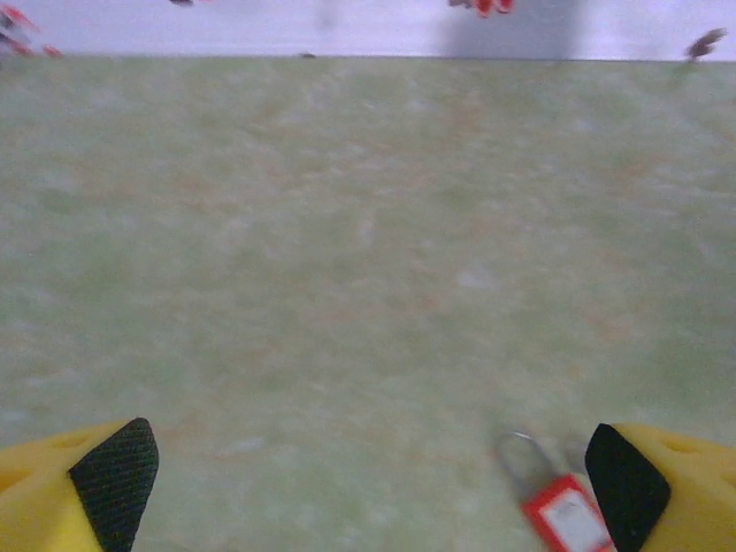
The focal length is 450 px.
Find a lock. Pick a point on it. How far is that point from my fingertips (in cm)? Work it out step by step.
Where the fingertips would meet: at (373, 417), depth ≈ 9.5 cm
Lock: at (564, 514), depth ≈ 27.9 cm
Forward = object depth − fingertip depth = 27.9 − 9.5 = 18.4 cm
Right of the fingertips ≈ 12.1 cm
Down from the fingertips ≈ 11.9 cm
Total distance = √(forward² + right² + down²) = √(18.4² + 12.1² + 11.9²) = 25.0 cm
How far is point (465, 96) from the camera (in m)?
0.508
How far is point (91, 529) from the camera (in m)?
0.074
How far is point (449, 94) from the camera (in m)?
0.507
